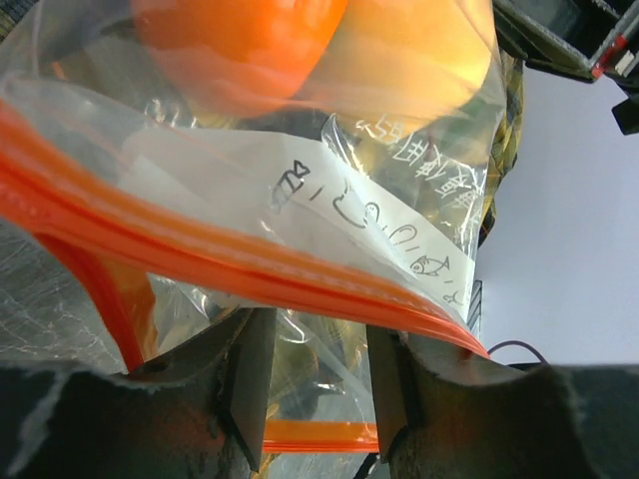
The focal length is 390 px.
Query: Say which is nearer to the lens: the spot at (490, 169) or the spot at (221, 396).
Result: The spot at (221, 396).
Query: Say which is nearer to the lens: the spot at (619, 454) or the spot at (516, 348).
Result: The spot at (619, 454).
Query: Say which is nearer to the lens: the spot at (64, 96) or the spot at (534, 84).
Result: The spot at (64, 96).
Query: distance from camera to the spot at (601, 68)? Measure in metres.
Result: 0.187 m.
